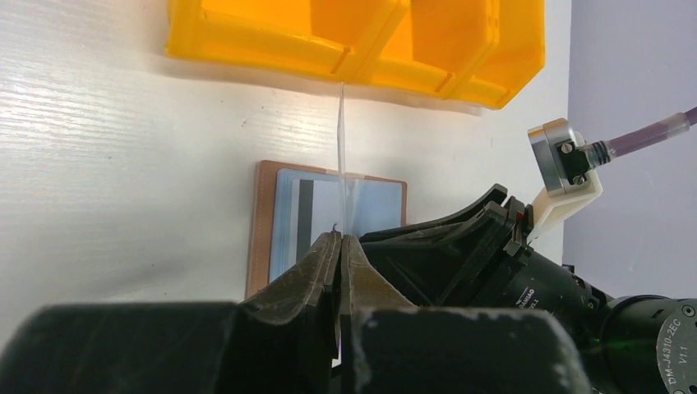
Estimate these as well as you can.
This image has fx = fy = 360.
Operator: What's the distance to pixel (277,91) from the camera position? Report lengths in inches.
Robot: The camera is 9.8 inches from pixel (277,91).
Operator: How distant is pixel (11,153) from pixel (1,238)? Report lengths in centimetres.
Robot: Around 3.8 centimetres, point to point.
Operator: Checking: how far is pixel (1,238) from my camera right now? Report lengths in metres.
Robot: About 0.158 metres from the camera.
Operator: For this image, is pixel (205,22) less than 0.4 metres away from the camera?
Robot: yes
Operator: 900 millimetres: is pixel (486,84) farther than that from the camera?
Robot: no
